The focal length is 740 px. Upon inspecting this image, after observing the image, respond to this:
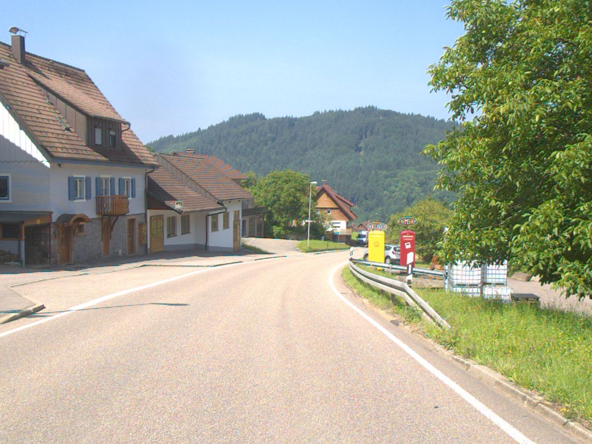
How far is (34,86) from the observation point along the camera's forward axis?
140ft

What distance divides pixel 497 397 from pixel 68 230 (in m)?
36.9

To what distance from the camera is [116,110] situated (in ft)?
177

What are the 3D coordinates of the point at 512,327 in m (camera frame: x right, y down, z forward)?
(3.11, 1.45, 10.75)

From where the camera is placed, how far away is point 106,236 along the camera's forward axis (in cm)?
4646

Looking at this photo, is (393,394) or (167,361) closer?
(393,394)

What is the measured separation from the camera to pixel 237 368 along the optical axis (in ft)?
28.6

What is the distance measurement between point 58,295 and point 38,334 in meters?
7.16

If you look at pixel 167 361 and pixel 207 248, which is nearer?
pixel 167 361

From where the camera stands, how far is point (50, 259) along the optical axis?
3905 cm

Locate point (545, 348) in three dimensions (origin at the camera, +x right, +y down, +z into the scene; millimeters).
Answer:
(3056, 1483, 9149)

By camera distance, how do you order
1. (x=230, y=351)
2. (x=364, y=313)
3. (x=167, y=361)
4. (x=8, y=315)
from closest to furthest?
(x=167, y=361) < (x=230, y=351) < (x=8, y=315) < (x=364, y=313)

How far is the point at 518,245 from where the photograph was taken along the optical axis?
13386mm

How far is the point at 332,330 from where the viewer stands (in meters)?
12.8

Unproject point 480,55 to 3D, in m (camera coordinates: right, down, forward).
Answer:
(3.78, -3.25, 15.39)

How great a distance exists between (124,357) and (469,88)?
27.0 feet

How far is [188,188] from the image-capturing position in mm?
62417

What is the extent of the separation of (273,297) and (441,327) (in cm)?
911

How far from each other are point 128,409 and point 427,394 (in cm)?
295

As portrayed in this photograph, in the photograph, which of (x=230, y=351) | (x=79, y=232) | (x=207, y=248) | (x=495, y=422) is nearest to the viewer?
(x=495, y=422)

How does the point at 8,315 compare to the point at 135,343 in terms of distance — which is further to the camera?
the point at 8,315

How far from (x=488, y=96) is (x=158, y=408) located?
8.73m

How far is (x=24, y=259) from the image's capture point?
36040mm
